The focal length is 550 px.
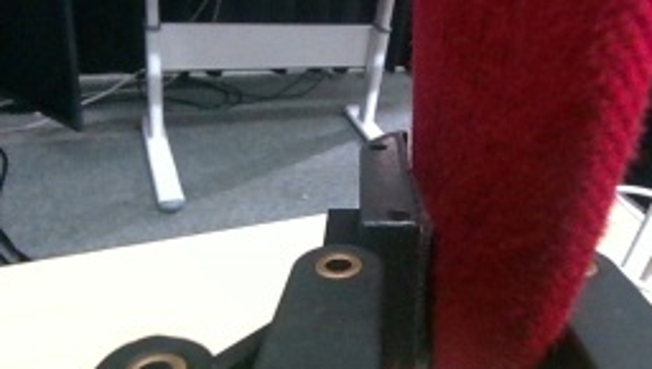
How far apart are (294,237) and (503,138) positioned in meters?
0.516

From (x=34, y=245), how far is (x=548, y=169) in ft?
4.858

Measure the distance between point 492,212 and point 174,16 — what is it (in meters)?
1.858

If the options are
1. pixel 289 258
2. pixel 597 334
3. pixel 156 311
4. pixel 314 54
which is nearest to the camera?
pixel 597 334

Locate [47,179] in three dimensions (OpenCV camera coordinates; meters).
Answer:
(-0.756, -0.016, 1.573)

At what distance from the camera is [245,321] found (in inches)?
18.56

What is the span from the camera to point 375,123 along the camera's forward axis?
2.090 m

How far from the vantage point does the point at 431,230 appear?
79mm

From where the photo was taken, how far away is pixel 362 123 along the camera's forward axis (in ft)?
6.480

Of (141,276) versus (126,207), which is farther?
(126,207)

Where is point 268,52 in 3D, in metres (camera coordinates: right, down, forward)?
(-0.179, -0.425, 1.776)

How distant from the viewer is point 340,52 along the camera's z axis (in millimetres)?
1840

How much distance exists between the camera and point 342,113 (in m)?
2.123

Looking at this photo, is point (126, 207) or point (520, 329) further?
point (126, 207)

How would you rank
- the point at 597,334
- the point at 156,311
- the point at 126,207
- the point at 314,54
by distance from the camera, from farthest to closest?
the point at 314,54, the point at 126,207, the point at 156,311, the point at 597,334

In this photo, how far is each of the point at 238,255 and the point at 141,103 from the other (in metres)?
1.594

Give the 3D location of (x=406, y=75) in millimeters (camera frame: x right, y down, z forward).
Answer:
(375, -507, 2521)

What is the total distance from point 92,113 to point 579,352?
2.016 m

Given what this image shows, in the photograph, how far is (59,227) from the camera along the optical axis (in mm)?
1417

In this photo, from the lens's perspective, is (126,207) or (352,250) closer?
(352,250)

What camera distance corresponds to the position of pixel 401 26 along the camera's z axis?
2.327 meters

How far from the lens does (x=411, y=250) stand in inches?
3.13

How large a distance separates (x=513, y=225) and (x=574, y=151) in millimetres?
12
